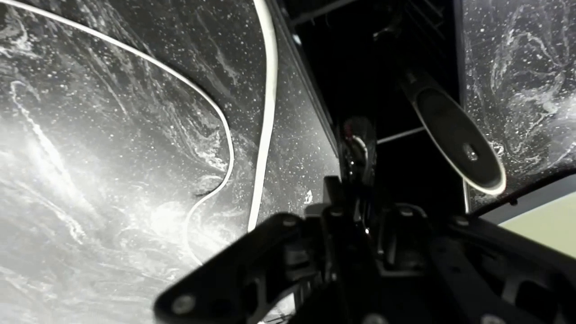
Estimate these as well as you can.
What depth does the camera see the point at 531,242 at?
approximately 0.109 m
Depth of the point at 110,305 from the viewer?
approximately 0.618 m
Distance from the dark utensil @ 357,146 to the point at 164,181?
approximately 0.270 m
